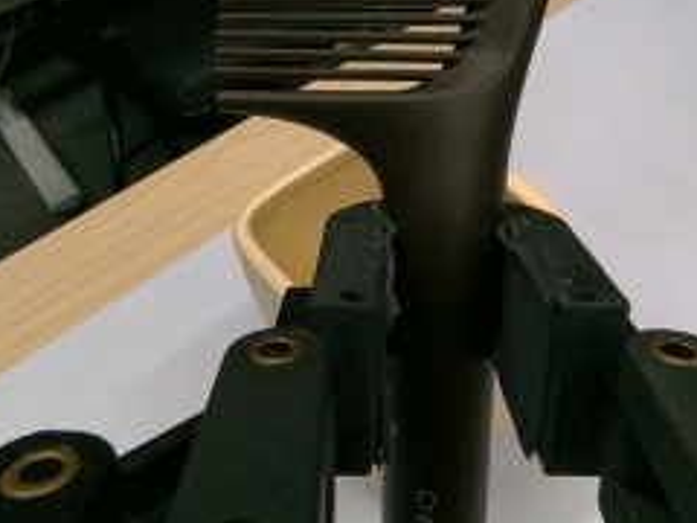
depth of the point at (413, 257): 10 cm
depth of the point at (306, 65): 10 cm
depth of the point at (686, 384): 7 cm
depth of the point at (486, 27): 9 cm
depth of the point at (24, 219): 134 cm
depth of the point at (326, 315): 8 cm
